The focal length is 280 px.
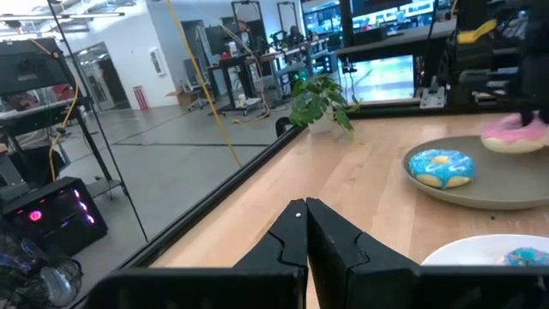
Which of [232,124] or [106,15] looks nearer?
[232,124]

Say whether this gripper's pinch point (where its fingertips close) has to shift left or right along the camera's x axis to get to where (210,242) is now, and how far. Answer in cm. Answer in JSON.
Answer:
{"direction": "left", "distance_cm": 10.2}

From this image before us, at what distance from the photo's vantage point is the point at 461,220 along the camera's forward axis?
0.32m

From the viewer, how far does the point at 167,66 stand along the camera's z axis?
16.656ft

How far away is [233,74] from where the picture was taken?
4444 mm

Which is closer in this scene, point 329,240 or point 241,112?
point 329,240

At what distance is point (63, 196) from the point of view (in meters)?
1.89

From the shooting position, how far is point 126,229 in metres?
2.04

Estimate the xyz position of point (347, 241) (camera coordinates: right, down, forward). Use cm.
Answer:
(1.8, 2.1, 6.9)

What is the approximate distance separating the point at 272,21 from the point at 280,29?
0.17 metres

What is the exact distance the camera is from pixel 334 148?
1.939 ft

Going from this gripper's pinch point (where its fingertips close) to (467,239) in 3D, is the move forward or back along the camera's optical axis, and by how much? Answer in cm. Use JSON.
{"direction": "forward", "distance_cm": 15.9}

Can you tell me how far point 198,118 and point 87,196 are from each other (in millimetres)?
2789

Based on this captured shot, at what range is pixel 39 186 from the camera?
2.13 m

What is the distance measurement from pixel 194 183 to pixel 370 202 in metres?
2.23

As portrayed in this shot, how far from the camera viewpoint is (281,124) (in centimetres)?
76.4

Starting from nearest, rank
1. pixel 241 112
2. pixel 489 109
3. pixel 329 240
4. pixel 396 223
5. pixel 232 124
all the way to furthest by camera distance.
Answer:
pixel 329 240
pixel 396 223
pixel 489 109
pixel 232 124
pixel 241 112

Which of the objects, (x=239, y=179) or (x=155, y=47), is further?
(x=155, y=47)

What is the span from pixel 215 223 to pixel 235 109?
3.98 m

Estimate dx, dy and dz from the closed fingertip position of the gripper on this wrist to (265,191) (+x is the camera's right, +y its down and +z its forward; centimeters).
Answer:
(-3.0, 4.1, 37.6)

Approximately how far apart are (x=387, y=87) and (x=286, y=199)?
286.3 centimetres

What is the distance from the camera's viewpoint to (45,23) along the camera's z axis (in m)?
3.94

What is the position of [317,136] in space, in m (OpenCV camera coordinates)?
(0.101, -0.053, 0.686)

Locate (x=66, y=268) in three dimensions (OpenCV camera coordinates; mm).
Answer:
(-1188, 625, 1551)

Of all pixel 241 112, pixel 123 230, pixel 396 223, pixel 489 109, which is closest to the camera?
pixel 396 223

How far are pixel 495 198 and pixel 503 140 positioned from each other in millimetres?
95

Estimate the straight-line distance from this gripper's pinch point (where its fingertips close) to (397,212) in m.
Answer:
0.29
